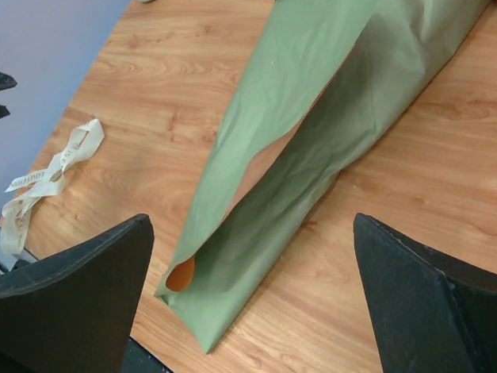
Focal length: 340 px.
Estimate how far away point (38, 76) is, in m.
0.690
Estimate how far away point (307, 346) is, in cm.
31.6
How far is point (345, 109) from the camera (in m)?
0.347
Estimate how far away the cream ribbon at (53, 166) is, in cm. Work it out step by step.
Real size ≈ 24.7 cm
Edge pixels: (0, 239), (85, 123)
Apparent size = √((85 - 0)² + (239 - 123)²) = 144 px
Distance from the camera = focal length · real size / apparent size = 340 · 24.7 / 144 = 58.3 cm
